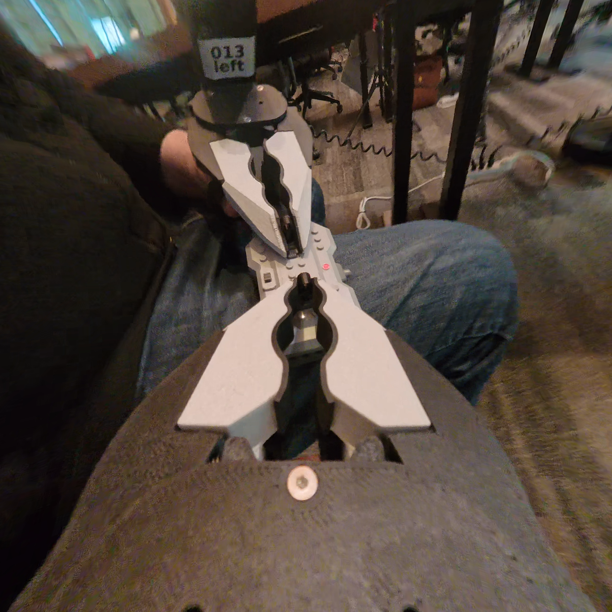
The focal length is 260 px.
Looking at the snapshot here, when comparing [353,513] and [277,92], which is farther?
[277,92]

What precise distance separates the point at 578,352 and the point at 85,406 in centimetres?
107.7

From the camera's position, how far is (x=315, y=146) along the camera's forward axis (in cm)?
217.2

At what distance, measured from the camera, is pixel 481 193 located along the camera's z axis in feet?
4.148

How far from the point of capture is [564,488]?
1.875ft

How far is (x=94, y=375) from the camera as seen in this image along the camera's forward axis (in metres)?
0.146

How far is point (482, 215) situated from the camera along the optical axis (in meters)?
1.168

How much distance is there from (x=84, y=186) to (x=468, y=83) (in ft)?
3.081

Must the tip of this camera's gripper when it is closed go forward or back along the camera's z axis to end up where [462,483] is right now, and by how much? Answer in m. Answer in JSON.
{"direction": "back", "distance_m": 0.099}

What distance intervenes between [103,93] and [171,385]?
672mm

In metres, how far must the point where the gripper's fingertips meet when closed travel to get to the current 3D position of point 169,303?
0.107

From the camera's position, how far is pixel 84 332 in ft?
0.456

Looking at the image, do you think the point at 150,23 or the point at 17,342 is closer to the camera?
the point at 17,342

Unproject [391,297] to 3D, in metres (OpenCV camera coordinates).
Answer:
(0.064, -0.006, 0.194)

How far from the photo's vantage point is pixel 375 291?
7.76 inches

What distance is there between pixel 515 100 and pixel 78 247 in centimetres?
268.7

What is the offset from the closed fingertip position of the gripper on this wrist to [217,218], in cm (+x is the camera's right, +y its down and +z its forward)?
(-9.2, -7.6, 11.4)

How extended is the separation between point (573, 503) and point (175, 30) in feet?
3.858

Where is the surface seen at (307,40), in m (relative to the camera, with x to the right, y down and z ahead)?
(0.005, -0.875, 0.846)

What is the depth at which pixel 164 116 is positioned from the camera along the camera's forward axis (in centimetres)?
270.0

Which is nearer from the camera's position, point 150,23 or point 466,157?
point 466,157

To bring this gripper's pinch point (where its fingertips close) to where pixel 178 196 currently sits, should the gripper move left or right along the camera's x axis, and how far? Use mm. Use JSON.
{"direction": "left", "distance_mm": 140}

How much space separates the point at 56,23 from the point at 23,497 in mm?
6762

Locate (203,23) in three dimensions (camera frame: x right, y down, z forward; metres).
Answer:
(-0.065, -0.180, 0.164)

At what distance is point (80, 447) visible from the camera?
139 millimetres

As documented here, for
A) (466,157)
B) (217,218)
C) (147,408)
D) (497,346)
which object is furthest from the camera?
(466,157)

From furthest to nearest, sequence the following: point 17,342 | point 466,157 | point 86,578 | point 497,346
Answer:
point 466,157 > point 497,346 > point 17,342 > point 86,578
